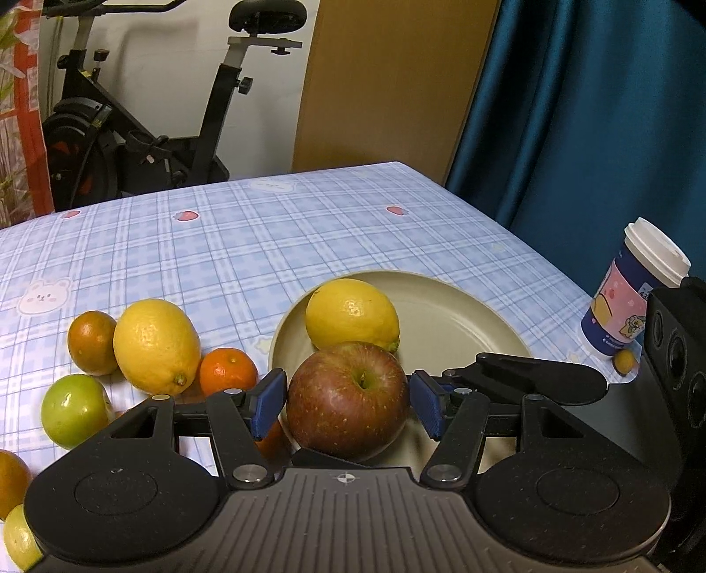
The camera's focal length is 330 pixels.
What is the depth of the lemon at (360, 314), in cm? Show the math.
Physical size ≈ 5.7 cm
Edges: (305, 312), (398, 317)
Size in pixels = sqrt((398 - 305)^2 + (317 - 312)^2) = 93 px
Distance from the camera = focal length * physical size / size in pixels = 330 * 5.7 / 93 = 20.2 cm
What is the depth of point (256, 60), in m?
0.866
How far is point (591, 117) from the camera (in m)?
0.323
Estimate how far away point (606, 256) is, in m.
0.368
